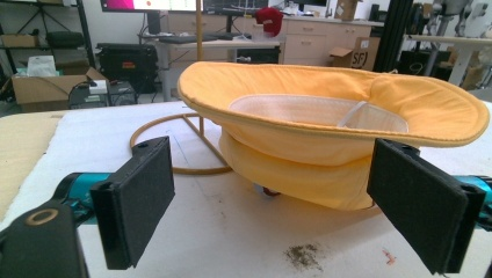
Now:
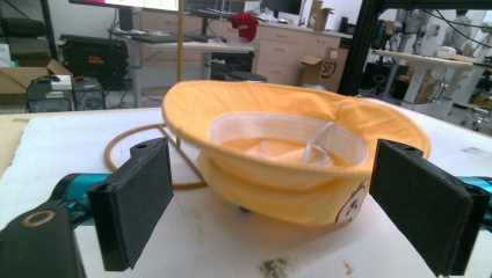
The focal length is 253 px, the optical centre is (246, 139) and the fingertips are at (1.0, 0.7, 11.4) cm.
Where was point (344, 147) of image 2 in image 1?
[379, 126]
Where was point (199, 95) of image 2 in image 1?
[218, 75]
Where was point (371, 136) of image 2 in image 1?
[412, 111]
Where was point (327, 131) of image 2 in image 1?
[360, 111]
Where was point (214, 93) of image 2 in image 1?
[235, 74]
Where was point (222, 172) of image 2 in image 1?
[242, 147]
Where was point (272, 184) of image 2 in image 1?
[298, 158]
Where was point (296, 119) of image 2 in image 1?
[324, 101]
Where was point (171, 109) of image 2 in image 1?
[187, 85]
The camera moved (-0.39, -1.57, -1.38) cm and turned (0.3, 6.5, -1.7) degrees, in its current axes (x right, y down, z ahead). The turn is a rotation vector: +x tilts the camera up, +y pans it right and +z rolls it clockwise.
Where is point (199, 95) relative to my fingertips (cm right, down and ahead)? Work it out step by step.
Same point in image 1: (218, 75)
Lens distortion: small
With the camera's turn undone = (218, 75) rotated by (-0.3, -6.5, 1.7) degrees = (190, 74)
Parallax in y = 74 - 95 = -21 px
Pixels from centre = 74 - 139 = -65 px
Depth = (focal length × move down - pixels from centre × move ahead) / parallax = (253 × (-1.57) - (-65) × (-1.38)) / (-21) = (-397.21 - 89.7) / (-21) = -486.91 / (-21) = 23.2 cm
Right of the camera = (x - centre x) × depth / focal length = (199 - 246) × 23.2 / 253 = -4.3 cm
Down from the camera = (y - centre y) × depth / focal length = (95 - 139) × 23.2 / 253 = -4.0 cm
From the fingertips = (right, down, depth) - fingertips = (-4.3, -4.0, 23.2) - (1.0, 0.7, 11.4) = (-5.3, -4.7, 11.8) cm
If I closed now, would that point be between the fingertips? no
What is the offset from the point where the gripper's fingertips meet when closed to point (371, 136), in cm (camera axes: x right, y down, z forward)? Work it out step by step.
Same point in image 1: (412, 111)
Lens distortion: small
With the camera's turn undone = (412, 111) rotated by (-0.3, -6.5, 1.7) degrees = (374, 118)
Parallax in y = 118 - 136 = -18 px
Pixels from centre = 118 - 139 = -21 px
Depth = (focal length × move down - pixels from centre × move ahead) / parallax = (253 × (-1.57) - (-21) × (-1.38)) / (-18) = (-397.21 - 28.98) / (-18) = -426.19 / (-18) = 23.7 cm
Right of the camera ≈ 11.9 cm
Down from the camera ≈ -0.3 cm
From the fingertips = (right, down, depth) - fingertips = (11.9, -0.3, 23.7) - (1.0, 0.7, 11.4) = (10.9, -1.0, 12.3) cm
If I closed now, would that point be between the fingertips? no
